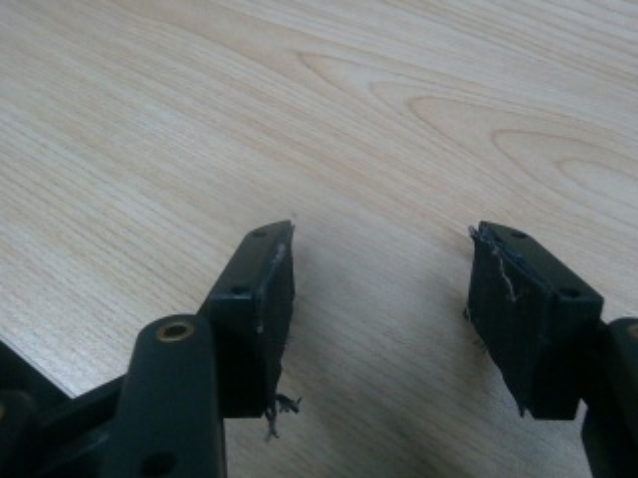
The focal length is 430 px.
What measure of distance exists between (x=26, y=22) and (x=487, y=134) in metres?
0.188

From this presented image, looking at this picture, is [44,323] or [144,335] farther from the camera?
[44,323]

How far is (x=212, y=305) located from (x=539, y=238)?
0.095 m

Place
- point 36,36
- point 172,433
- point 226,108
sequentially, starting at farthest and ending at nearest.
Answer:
point 36,36
point 226,108
point 172,433

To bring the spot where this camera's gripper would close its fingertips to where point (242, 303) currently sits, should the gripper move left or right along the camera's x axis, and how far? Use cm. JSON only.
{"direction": "left", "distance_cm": 2.7}

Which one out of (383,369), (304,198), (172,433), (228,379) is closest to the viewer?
(172,433)

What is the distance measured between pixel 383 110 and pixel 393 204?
0.039 m

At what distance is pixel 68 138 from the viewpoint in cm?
15.0

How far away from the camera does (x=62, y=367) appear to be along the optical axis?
111 millimetres

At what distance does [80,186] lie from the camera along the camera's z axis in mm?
139

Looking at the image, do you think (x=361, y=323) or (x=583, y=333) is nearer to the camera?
(x=583, y=333)

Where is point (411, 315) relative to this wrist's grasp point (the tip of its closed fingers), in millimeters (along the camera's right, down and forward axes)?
(10, 14, 1)

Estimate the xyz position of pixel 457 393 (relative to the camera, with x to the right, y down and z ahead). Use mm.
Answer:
(33, 37, 102)

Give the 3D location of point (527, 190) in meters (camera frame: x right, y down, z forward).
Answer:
(0.064, -0.015, 0.130)

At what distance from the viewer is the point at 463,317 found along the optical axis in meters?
0.112

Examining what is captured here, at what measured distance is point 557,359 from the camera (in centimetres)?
6.6

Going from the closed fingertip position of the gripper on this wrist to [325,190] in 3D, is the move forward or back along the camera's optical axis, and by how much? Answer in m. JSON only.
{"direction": "forward", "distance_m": 0.022}

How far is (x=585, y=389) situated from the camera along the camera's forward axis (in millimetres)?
65

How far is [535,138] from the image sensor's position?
0.139 meters

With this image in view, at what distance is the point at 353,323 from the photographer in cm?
11.2

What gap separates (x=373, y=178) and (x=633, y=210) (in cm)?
7.8

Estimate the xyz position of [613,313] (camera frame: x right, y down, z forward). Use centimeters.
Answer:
(7.7, 2.0, 11.0)

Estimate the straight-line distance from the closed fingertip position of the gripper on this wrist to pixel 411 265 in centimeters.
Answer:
1.4

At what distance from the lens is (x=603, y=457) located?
0.200ft

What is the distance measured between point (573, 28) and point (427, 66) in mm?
64

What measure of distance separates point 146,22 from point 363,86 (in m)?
0.096

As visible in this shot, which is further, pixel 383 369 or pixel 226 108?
pixel 226 108
